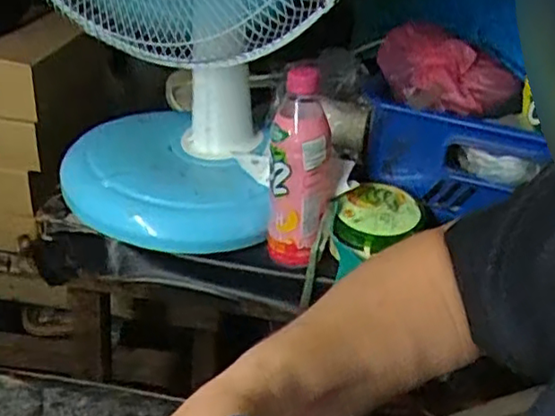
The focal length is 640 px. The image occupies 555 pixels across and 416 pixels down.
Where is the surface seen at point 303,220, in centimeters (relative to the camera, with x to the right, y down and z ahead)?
(2.7, 1.2, 65.6)

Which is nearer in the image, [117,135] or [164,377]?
[117,135]

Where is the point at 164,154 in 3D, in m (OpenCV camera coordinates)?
(-0.137, -0.065, 0.778)

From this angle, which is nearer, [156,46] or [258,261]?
[156,46]

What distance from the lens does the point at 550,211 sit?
0.289 meters

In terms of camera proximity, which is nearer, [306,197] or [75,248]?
[306,197]

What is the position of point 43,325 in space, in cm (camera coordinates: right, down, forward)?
(-41.5, 20.9, 113.9)

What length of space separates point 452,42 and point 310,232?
292 mm

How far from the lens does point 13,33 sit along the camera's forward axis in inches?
36.41

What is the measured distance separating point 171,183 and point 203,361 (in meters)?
0.450

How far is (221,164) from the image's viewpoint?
78.1 centimetres

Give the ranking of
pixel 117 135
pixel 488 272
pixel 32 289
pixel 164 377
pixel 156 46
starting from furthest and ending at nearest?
1. pixel 164 377
2. pixel 32 289
3. pixel 117 135
4. pixel 156 46
5. pixel 488 272

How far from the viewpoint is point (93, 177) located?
712mm

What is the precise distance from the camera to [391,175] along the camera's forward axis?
717mm

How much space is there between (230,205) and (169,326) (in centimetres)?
37.8

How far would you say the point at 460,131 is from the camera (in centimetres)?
67.2

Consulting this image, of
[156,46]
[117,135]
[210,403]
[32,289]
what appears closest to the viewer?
[210,403]

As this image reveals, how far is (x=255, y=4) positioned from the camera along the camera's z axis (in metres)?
0.628

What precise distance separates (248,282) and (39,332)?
0.606m

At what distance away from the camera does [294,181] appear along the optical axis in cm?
63.3

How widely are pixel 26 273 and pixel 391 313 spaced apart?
2.547ft

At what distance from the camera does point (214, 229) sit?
2.292 ft

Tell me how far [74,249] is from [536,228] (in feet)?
1.835
